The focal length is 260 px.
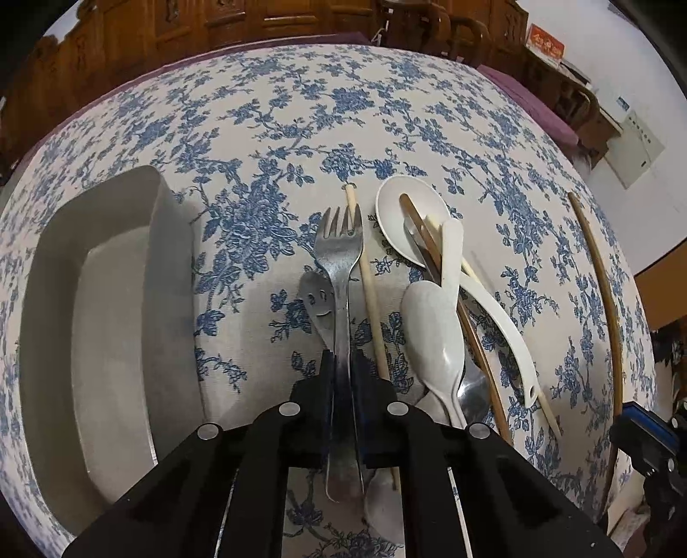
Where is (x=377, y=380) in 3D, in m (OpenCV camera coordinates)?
(0.013, 0.033, 0.093)

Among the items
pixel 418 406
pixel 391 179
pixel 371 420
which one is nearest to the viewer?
pixel 371 420

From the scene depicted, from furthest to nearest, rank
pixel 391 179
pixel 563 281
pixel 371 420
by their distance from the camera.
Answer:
pixel 563 281 → pixel 391 179 → pixel 371 420

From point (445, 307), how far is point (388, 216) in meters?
0.06

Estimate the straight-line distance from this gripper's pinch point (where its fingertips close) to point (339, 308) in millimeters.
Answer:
27

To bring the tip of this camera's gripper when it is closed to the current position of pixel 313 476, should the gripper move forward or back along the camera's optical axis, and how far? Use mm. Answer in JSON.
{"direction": "back", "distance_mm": 20}

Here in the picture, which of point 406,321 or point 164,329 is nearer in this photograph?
point 164,329

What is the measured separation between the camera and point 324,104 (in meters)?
0.23

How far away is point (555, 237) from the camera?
7.54 inches

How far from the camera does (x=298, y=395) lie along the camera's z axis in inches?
3.50

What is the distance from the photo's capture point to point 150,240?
0.09m

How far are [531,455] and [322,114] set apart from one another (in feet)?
1.10

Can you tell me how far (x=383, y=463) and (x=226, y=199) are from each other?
181mm

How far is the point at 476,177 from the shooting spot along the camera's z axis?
0.20 m

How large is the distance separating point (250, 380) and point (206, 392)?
0.03m

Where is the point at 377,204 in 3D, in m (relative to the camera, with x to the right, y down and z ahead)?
(0.020, -0.051, 0.147)

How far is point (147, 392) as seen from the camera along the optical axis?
0.233 ft

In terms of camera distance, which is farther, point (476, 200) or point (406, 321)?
point (476, 200)

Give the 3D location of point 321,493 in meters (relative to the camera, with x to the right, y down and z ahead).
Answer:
(-0.011, 0.104, 0.107)

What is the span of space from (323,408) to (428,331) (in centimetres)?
6.9

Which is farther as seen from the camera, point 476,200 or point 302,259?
point 476,200

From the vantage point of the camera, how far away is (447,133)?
0.753ft

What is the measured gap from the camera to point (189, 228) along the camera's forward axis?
0.15m

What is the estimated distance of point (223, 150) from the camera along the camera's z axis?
7.39 inches

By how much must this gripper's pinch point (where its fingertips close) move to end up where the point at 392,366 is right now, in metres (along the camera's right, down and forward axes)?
(0.027, 0.005, 0.006)

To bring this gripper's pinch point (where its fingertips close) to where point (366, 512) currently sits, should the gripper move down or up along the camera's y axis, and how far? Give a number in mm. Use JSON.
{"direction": "down", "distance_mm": 83}

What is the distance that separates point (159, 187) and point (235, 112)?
0.18 m
